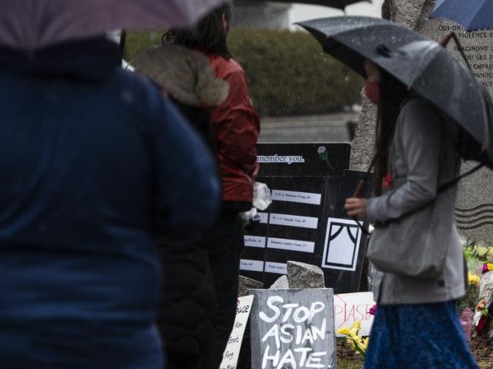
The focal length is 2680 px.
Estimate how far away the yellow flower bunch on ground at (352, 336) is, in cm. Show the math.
Endpoints: (356, 321), (356, 354)
Physical span: about 19.8 cm
Apparent span = 354 - 321 = 33 px
Distance from the camera = focal length * physical span / apparent span = 2680 * 19.8 / 33 = 1608.0 cm
